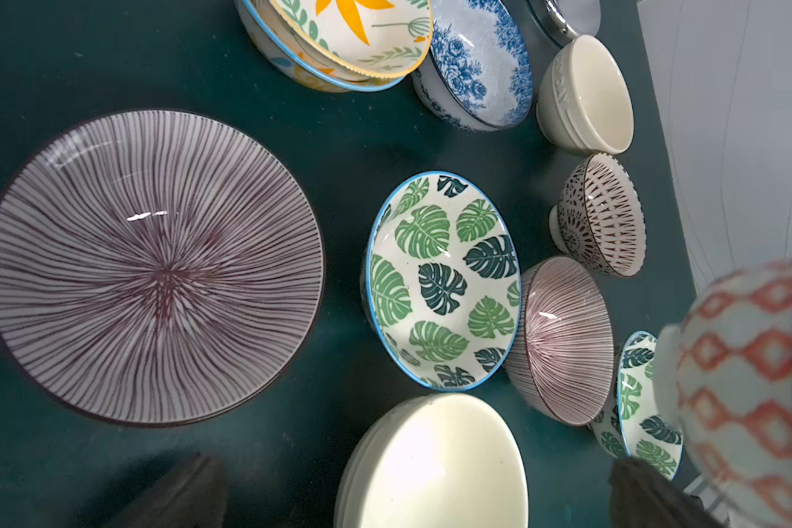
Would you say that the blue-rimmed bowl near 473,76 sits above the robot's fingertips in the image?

yes

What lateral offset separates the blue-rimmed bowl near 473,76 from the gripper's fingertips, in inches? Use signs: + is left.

-1.8

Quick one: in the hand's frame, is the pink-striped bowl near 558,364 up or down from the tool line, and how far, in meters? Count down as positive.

0.144

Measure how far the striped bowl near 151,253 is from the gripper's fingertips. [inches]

6.2

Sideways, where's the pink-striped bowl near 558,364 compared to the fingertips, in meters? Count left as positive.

-0.117

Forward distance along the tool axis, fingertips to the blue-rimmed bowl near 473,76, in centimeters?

29.5

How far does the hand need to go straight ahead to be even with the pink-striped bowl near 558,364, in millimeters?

198

